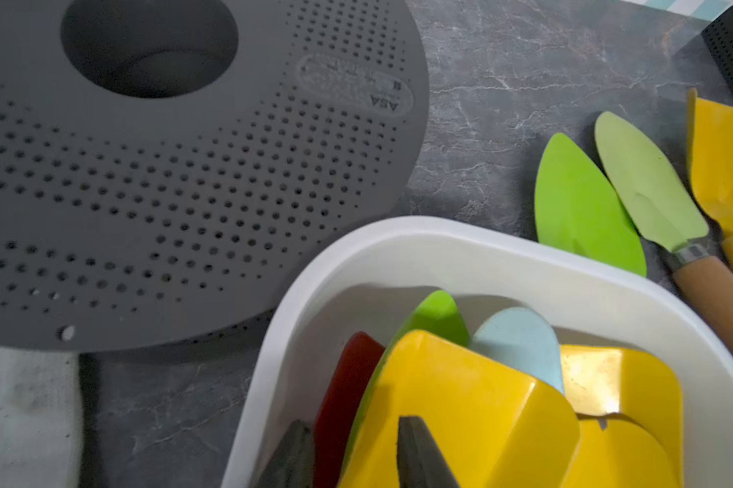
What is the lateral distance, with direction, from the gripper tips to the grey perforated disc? left by 6.4 cm
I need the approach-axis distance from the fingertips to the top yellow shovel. about 18.7 cm
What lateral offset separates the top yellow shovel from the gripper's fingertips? right by 27.4 cm
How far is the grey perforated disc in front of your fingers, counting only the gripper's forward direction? about 4.1 cm
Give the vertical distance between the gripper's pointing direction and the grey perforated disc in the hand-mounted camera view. up by 7.4 cm
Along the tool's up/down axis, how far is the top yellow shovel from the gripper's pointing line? up by 5.2 cm
